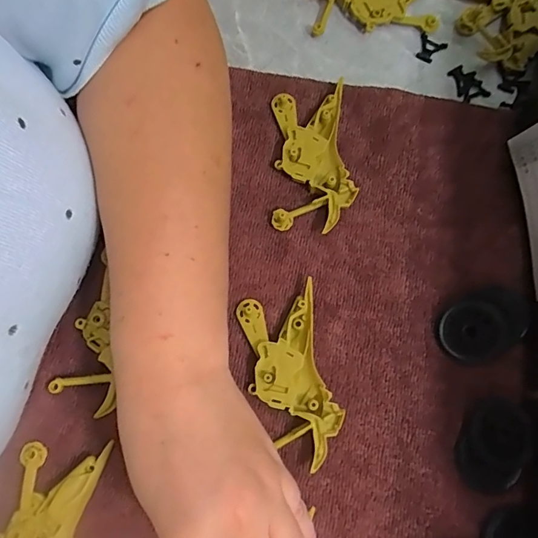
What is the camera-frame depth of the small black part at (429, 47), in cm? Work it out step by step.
Opposite edges: (420, 33), (447, 47)
Actual size parallel to the image plane ≈ 2.2 cm
Apparent size = √((447 − 420)² + (47 − 33)²) = 30 px
Focal length ≈ 460 px
Distance = focal length × actual size ÷ apparent size = 460 × 2.2 ÷ 30 = 33.7 cm
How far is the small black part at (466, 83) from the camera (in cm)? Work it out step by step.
Opposite edges: (460, 65), (483, 97)
Actual size parallel to the image plane ≈ 2.9 cm
Apparent size = √((483 − 460)² + (97 − 65)²) = 39 px
Distance = focal length × actual size ÷ apparent size = 460 × 2.9 ÷ 39 = 34.2 cm
